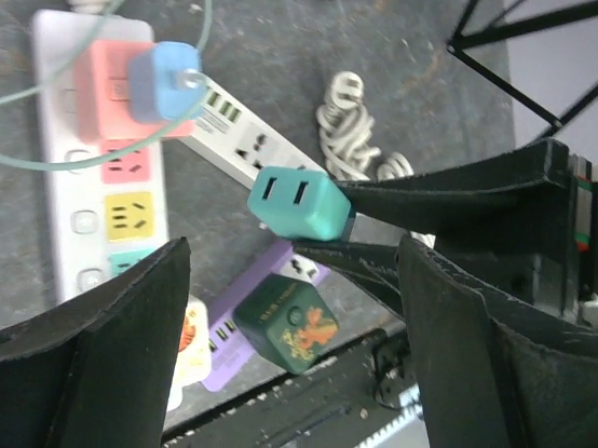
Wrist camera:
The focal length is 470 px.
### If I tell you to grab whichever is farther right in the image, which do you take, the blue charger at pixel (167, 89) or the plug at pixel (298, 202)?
The plug

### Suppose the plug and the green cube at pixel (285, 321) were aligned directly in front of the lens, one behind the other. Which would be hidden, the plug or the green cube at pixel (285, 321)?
The green cube

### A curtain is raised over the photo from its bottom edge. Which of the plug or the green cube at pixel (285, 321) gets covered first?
The green cube

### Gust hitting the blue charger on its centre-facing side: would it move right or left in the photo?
Left

